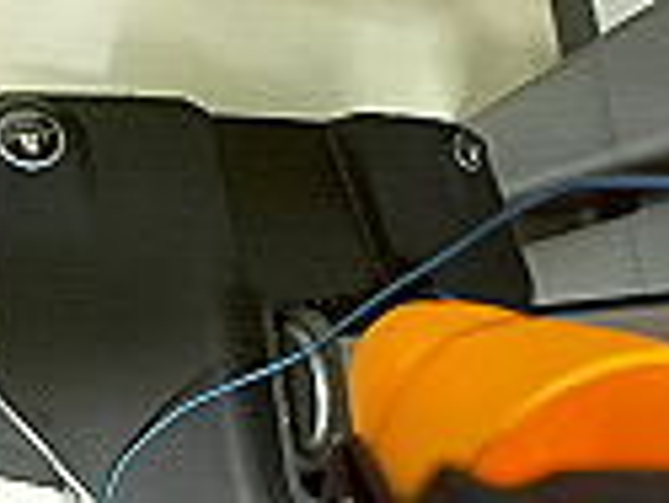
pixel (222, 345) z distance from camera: 0.416 m
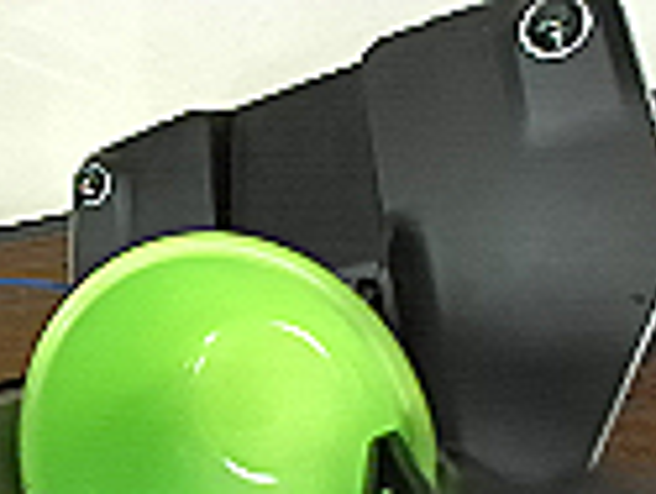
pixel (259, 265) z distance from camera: 0.146 m
